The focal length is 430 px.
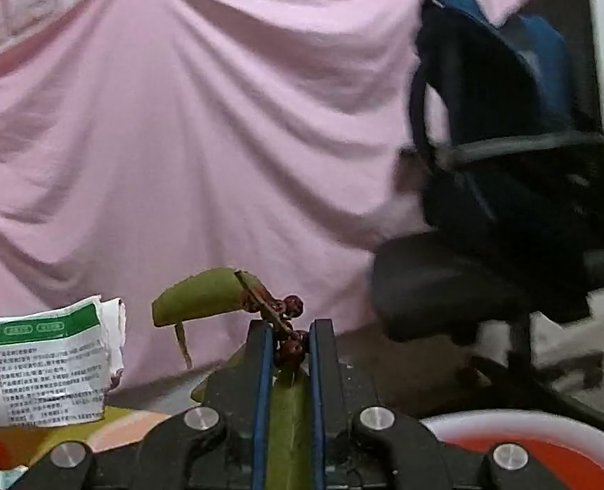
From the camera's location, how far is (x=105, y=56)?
3.305 ft

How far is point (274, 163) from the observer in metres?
1.059

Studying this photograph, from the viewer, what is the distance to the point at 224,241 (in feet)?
3.592

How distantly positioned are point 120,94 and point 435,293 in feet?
3.037

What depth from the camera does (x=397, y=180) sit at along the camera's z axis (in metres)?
1.049

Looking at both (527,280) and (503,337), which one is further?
(503,337)

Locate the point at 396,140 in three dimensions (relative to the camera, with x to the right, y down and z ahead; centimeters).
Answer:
(23.9, -26.1, 104.7)

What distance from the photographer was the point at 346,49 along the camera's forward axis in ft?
3.284

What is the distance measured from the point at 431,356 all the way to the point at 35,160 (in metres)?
1.247

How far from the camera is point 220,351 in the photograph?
1.151 meters

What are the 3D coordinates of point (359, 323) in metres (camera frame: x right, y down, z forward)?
(0.153, 0.206, 1.119)

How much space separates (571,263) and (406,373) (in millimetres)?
769

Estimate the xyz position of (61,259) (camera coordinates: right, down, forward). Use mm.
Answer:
(-650, 44, 1041)

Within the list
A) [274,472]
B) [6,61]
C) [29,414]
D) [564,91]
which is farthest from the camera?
[6,61]

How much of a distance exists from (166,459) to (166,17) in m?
1.190

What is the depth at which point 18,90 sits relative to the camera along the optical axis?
3.211 ft

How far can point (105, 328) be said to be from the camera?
0.486 ft

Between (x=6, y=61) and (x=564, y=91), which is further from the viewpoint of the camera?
(x=6, y=61)

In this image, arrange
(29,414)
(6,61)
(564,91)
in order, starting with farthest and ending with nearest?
(6,61)
(564,91)
(29,414)

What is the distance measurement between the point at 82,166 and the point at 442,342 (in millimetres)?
1106

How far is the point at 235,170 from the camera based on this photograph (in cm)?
107.0

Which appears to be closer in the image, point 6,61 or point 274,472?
point 274,472

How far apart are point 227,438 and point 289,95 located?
1.048 metres
